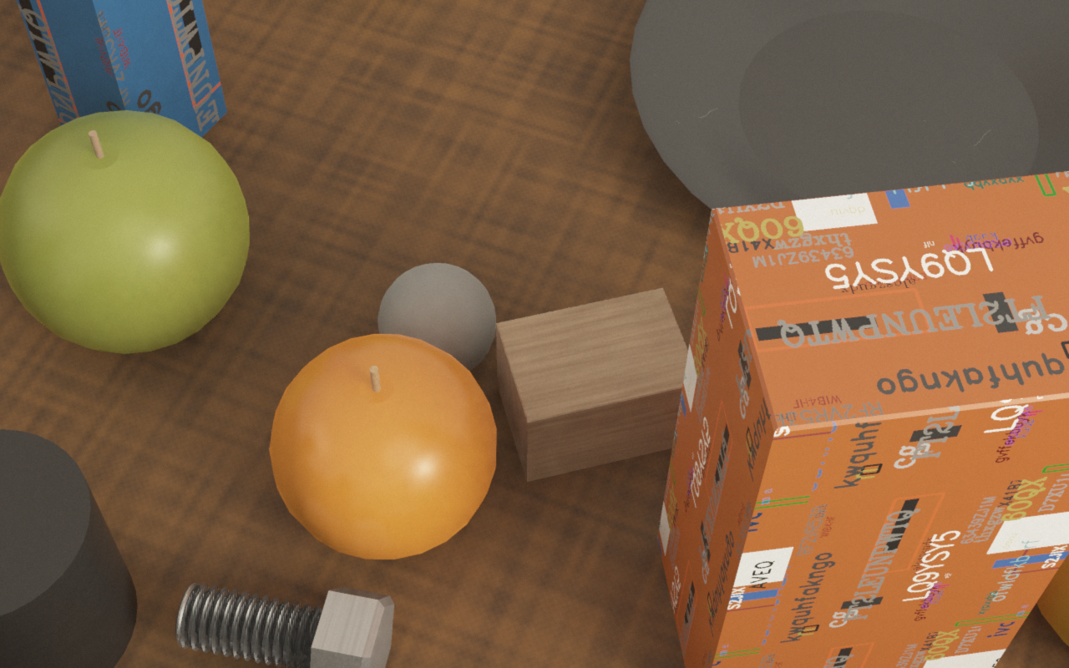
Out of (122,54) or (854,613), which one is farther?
(122,54)

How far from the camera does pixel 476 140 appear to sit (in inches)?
22.71

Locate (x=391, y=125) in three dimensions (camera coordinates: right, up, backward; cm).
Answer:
(-5.6, 8.1, -58.1)

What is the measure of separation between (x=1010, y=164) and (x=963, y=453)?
0.886ft

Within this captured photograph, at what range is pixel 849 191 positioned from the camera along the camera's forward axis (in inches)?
21.97

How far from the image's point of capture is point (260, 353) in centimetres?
51.7

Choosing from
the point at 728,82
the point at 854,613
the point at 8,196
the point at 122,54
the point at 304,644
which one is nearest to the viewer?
the point at 854,613

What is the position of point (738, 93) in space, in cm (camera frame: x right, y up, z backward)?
(8.1, 9.5, -58.7)

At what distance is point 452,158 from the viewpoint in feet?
1.874

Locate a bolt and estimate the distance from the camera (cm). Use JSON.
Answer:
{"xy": [288, 628], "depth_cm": 43.1}

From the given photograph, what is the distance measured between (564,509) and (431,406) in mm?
73

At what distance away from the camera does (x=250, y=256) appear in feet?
1.779

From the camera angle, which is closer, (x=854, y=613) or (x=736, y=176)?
(x=854, y=613)

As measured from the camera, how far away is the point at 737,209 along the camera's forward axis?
1.125ft

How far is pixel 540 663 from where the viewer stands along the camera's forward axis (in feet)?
1.482

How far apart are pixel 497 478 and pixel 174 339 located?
0.382 ft

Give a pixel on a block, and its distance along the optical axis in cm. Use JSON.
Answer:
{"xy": [591, 382], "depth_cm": 46.7}

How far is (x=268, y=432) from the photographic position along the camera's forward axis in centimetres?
49.8

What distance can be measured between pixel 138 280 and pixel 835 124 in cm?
27.4
